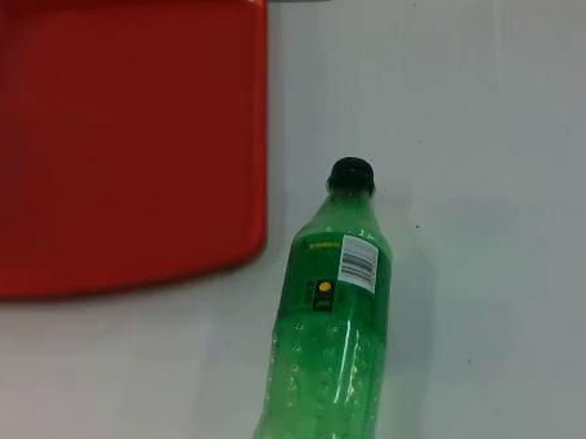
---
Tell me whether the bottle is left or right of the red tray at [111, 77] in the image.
right
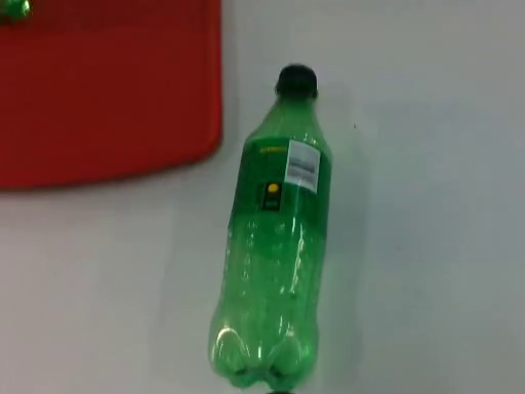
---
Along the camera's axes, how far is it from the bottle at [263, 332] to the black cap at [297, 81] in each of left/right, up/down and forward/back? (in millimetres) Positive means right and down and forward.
+14, -171, +109
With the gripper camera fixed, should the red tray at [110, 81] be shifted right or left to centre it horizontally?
right
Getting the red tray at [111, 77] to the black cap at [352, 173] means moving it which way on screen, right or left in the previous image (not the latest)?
right
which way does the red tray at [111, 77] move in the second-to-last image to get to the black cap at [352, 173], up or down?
down
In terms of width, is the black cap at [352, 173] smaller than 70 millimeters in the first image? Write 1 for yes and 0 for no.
1
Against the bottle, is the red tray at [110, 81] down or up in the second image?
up
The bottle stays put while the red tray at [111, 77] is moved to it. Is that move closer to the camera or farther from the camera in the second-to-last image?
closer
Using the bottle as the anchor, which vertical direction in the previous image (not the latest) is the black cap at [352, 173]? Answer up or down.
up
